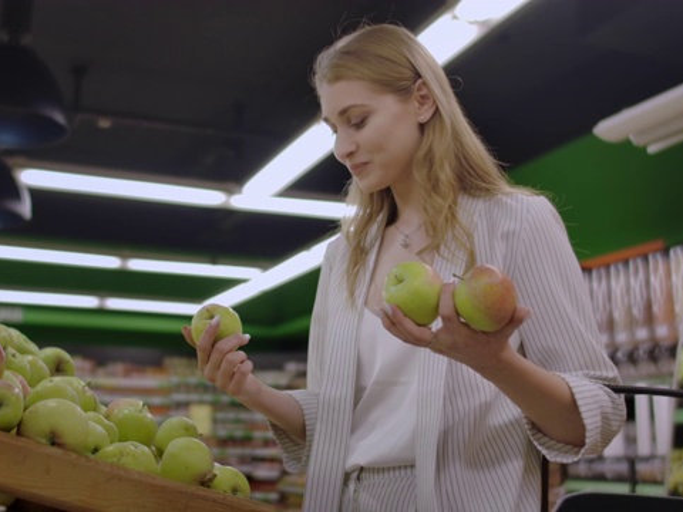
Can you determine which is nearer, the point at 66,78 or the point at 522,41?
the point at 522,41

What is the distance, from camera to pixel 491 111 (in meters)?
7.61

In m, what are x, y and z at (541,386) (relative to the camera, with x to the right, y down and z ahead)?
(0.30, 0.19, 1.39)

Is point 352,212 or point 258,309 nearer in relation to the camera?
point 352,212

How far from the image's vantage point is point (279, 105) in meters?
8.14

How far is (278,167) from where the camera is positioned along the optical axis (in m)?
5.91

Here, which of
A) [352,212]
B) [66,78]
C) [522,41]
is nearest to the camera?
[352,212]

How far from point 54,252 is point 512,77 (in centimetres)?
522

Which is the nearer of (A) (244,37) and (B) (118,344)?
(A) (244,37)

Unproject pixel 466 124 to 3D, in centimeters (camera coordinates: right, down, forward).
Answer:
(25, -26, 186)

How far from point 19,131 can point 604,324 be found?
3.34m

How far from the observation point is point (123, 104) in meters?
8.20

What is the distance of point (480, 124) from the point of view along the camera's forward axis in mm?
7838

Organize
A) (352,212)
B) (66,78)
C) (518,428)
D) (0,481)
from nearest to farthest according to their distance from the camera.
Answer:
(0,481), (518,428), (352,212), (66,78)

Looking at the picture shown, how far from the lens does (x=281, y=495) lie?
38.3 ft

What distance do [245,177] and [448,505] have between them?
8111 mm

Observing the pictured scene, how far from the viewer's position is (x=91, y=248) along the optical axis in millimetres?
11959

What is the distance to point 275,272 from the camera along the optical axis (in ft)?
32.7

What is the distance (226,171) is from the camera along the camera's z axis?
9.36 meters

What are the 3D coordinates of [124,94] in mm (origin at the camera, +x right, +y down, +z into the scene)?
(-1887, -1405, 8032)

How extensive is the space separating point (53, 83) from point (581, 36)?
326 cm

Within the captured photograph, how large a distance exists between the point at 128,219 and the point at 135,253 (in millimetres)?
1220

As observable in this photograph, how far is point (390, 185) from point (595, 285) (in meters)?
3.84
